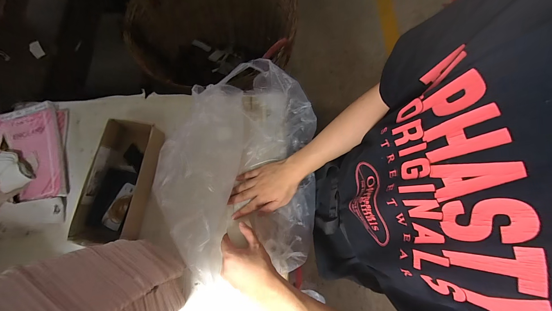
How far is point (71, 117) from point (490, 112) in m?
0.828

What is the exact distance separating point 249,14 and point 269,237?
52.37 inches

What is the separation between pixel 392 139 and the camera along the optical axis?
0.275m

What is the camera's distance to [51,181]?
1.853 feet

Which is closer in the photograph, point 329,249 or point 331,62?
point 329,249

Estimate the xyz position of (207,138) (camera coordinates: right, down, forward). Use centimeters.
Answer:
(-14.2, -3.5, 49.3)

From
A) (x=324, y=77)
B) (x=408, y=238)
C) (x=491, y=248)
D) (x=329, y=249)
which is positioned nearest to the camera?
(x=491, y=248)

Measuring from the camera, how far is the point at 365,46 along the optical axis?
164.1 cm

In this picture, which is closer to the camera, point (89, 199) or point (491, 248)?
point (491, 248)

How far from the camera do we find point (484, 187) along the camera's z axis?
183 mm

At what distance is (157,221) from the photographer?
56.1cm

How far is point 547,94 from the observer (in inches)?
6.16

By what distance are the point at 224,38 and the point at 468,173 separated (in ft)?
5.316

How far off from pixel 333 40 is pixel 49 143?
5.134 ft

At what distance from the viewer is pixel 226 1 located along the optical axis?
1.329 meters

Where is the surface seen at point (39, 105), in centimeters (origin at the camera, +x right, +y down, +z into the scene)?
(-61.2, -12.9, 61.6)

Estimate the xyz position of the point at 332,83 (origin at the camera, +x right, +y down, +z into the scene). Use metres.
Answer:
(0.384, -0.484, 1.608)

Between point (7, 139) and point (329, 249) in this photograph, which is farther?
point (7, 139)

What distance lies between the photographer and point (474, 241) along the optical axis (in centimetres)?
18.6

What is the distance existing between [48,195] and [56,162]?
82 millimetres

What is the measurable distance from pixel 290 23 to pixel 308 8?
17.65 inches

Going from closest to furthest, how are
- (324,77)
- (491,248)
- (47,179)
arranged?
(491,248) < (47,179) < (324,77)

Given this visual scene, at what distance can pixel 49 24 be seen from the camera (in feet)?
2.647
